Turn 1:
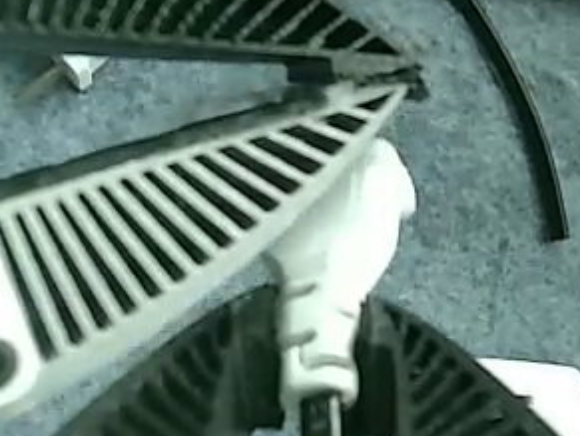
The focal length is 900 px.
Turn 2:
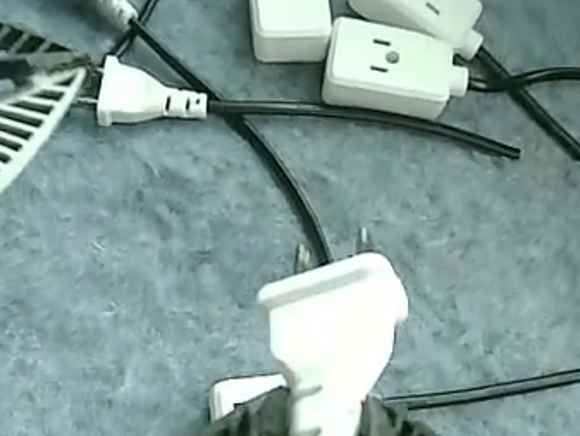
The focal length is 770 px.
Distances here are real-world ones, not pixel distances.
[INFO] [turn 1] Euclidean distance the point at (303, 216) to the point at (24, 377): 4.3 cm
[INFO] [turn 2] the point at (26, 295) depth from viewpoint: 27.6 cm
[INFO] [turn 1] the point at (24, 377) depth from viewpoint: 9.0 cm
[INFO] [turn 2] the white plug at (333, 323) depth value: 11.8 cm
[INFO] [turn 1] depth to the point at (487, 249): 23.1 cm
